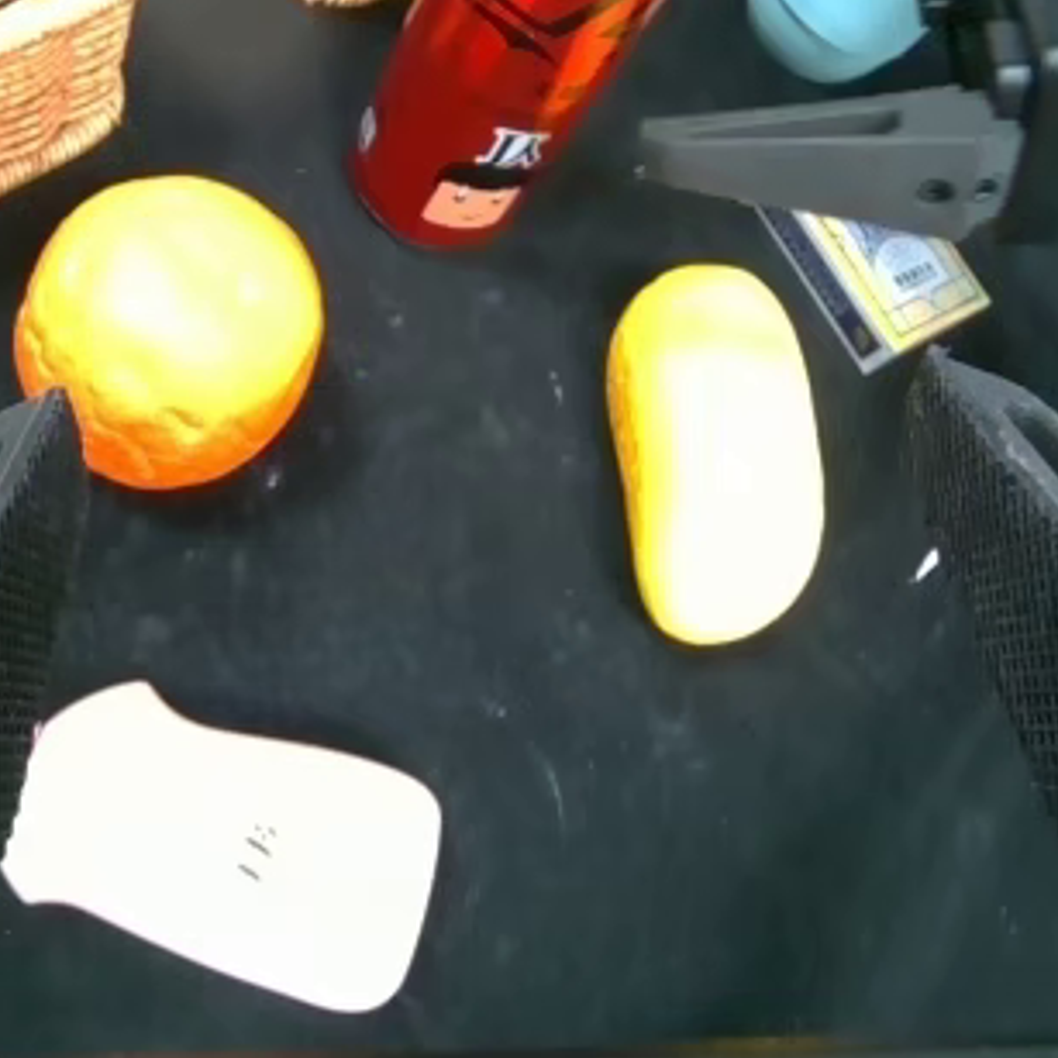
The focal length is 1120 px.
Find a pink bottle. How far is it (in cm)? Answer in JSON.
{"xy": [239, 842], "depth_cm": 24.3}
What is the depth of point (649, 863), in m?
0.306
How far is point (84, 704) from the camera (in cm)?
25.0
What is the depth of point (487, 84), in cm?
29.3
